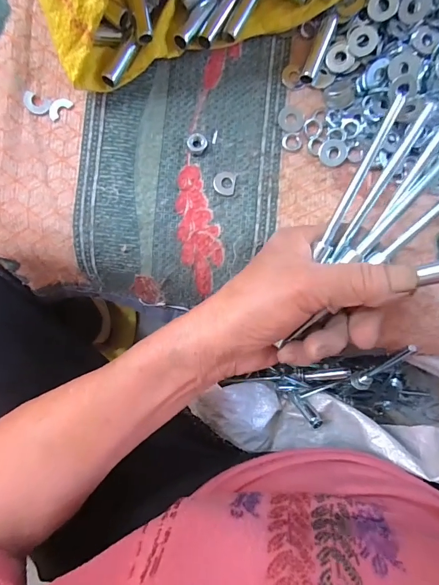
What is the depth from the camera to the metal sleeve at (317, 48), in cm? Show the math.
Edge pixels: (333, 13), (305, 83)
Actual size parallel to the image plane ~ 5.3 cm
Size in pixels = sqrt((333 - 305)**2 + (83 - 13)**2) = 75 px
Focal length ~ 360 px
Depth = focal length * actual size / size in pixels = 360 * 5.3 / 75 = 25.4 cm
